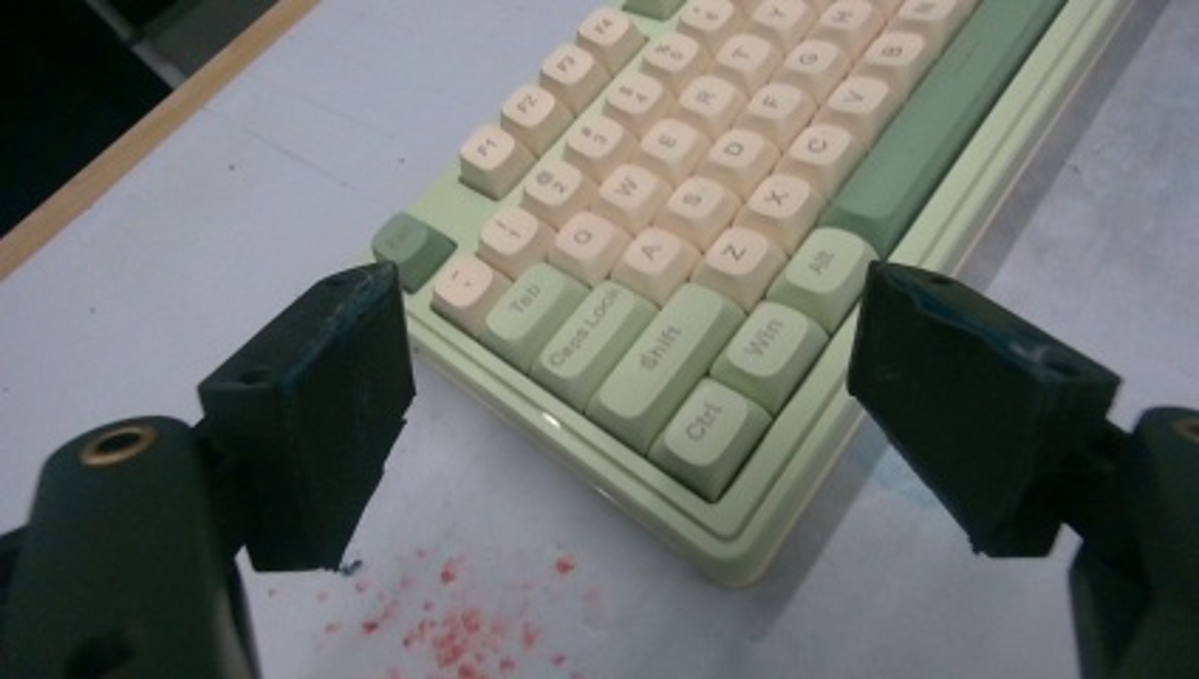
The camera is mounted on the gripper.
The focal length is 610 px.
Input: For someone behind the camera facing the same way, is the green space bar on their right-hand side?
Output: Yes.
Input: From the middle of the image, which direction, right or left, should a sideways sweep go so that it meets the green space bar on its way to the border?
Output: Right.
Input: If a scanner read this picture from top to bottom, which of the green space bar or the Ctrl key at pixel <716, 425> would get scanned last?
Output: The Ctrl key.
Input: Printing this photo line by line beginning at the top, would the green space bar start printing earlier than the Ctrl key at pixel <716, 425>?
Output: Yes.
